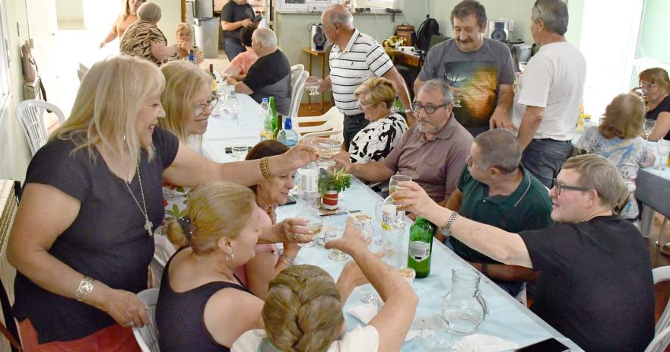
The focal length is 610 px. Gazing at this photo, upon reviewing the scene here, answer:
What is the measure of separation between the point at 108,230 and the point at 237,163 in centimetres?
74

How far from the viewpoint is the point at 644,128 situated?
4.51m

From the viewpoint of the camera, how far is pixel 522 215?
2621 millimetres

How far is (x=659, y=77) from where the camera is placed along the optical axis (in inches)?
176

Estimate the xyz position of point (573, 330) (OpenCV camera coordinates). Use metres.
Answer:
(0.80, 0.52, 2.04)

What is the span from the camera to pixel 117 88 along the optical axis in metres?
1.75

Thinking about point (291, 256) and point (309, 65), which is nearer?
point (291, 256)

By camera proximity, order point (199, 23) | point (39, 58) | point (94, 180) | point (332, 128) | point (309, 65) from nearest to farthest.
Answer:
point (94, 180)
point (332, 128)
point (39, 58)
point (309, 65)
point (199, 23)

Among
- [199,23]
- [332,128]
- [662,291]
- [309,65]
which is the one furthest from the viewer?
[199,23]

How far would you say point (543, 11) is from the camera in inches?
142

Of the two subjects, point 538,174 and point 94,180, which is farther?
point 538,174

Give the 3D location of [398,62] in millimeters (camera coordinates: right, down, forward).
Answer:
(871, -1562, 8427)

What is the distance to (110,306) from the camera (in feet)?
5.89

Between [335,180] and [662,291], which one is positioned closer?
[335,180]

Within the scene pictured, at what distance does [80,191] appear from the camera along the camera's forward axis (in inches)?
67.6

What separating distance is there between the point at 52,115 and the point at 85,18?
7.79 meters

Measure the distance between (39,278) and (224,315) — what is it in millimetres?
580

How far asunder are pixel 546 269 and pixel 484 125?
7.41 feet

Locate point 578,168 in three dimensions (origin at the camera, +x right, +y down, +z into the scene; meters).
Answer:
(0.84, -0.03, 2.10)

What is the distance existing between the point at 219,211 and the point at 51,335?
69 cm

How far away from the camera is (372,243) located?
8.26 feet

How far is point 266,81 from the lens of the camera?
5270mm

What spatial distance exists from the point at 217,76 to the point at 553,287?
4.94 metres
